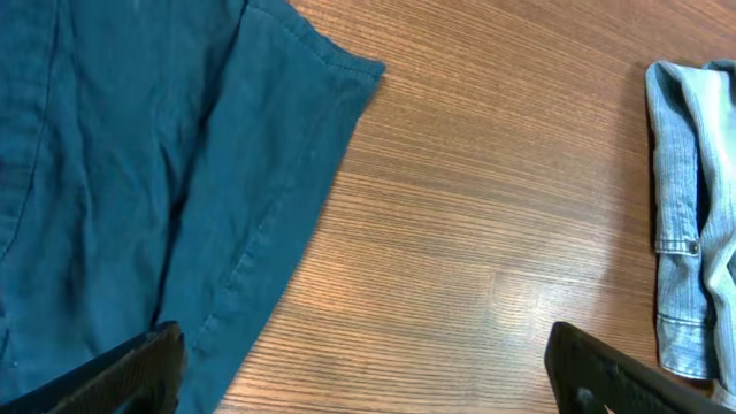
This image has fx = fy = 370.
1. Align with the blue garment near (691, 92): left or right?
Right
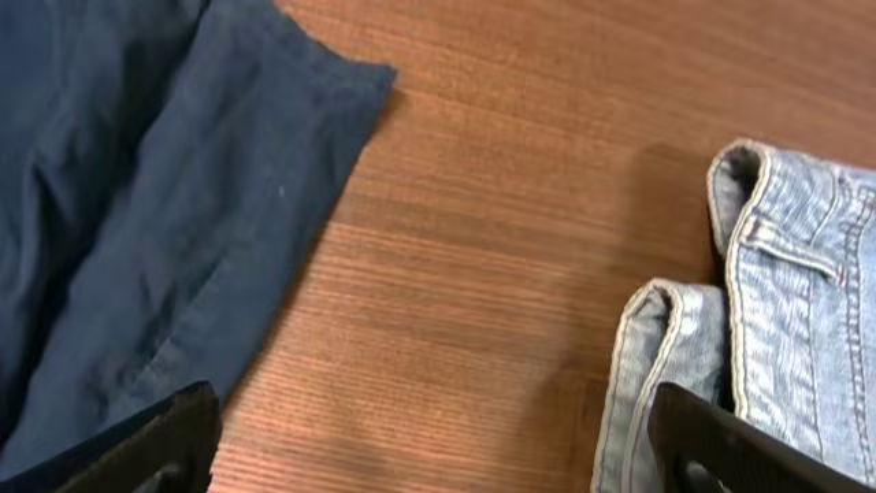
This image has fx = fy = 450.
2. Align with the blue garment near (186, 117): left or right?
Left
